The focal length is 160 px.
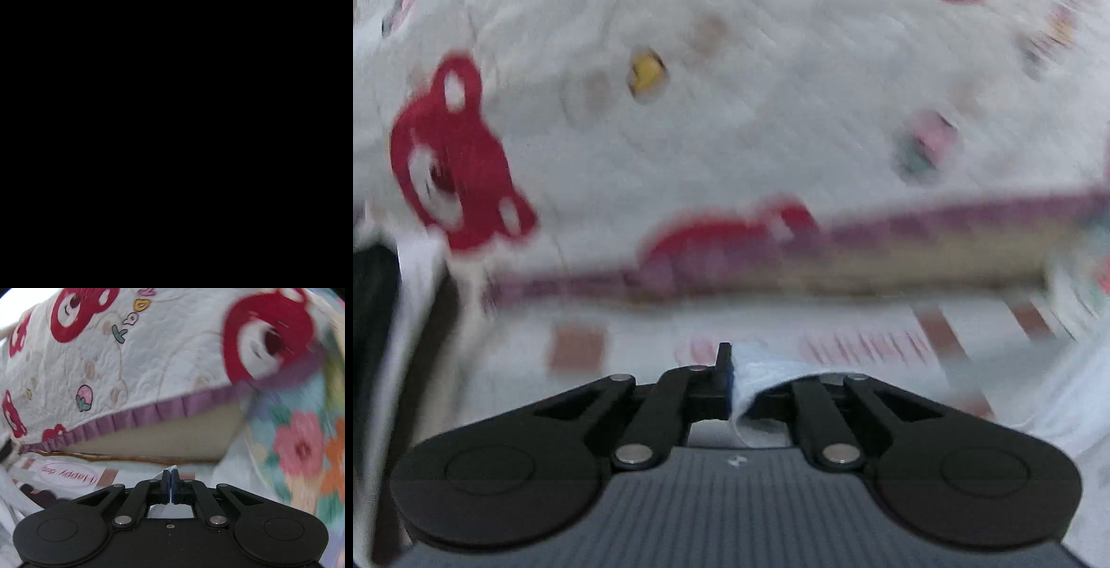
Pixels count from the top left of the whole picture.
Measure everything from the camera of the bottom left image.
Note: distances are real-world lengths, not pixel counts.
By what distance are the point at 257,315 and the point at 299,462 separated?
30.8cm

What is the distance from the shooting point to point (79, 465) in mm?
444

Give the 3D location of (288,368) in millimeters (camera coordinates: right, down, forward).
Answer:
(206, -121, 205)

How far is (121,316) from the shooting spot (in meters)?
0.250

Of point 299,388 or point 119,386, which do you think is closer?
point 299,388

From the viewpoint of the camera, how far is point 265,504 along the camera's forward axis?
0.060 metres

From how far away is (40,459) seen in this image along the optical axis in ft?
1.575

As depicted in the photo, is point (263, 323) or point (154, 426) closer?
point (263, 323)

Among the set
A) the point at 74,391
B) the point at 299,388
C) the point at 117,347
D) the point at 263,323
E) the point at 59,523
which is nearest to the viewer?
the point at 59,523

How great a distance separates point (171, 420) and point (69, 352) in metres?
0.314

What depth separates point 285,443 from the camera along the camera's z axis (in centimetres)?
27.8

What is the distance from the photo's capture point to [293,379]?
215 mm

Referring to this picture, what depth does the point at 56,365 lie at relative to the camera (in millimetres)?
322

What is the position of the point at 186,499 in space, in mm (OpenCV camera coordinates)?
(10, 38, 92)

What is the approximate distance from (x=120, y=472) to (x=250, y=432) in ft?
1.124

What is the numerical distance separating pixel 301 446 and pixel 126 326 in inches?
17.40

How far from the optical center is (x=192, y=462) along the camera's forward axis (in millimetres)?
421
